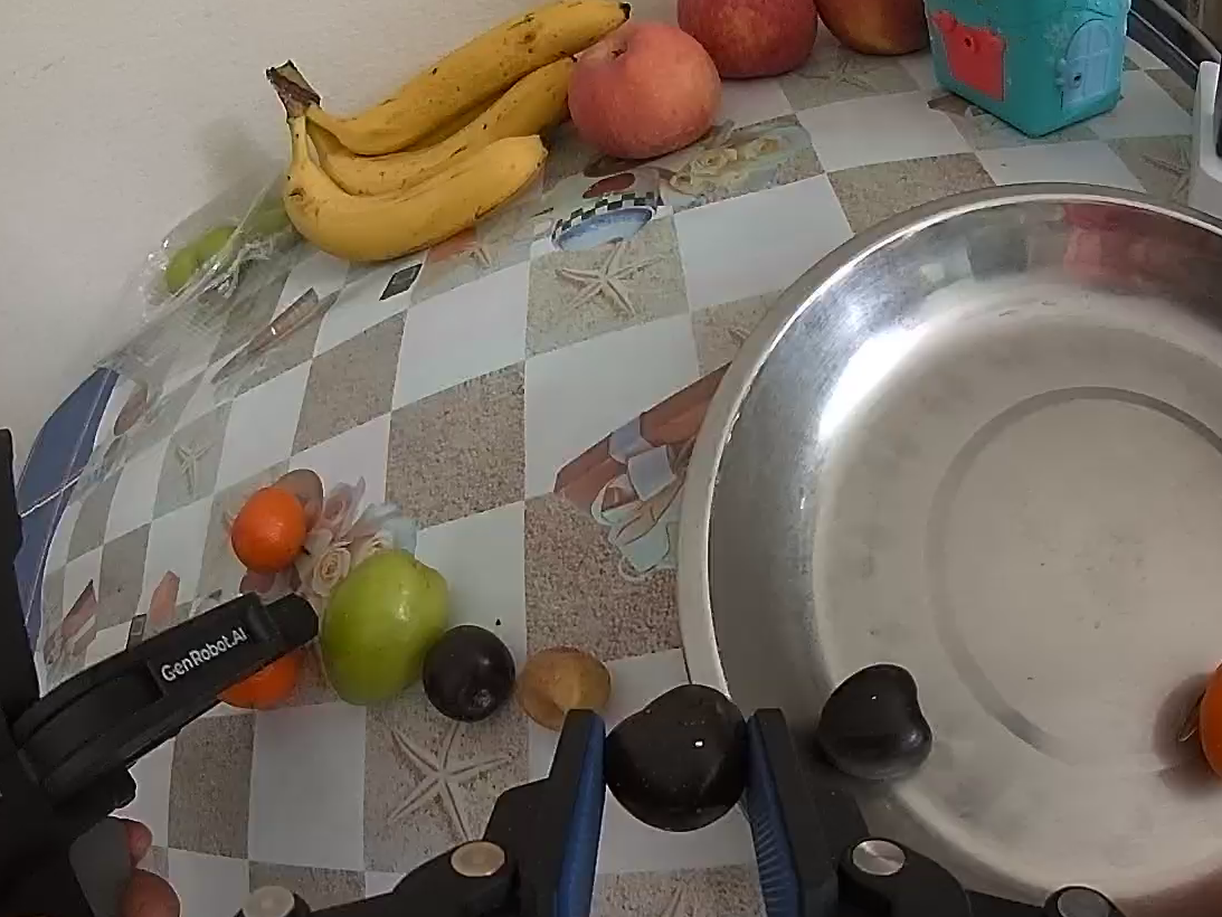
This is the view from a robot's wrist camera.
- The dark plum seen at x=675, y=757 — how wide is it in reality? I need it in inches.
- 1.0 in
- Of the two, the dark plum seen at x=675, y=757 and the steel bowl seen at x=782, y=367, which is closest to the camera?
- It's the dark plum.
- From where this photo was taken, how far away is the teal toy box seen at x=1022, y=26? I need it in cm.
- It's about 17.9 cm away.
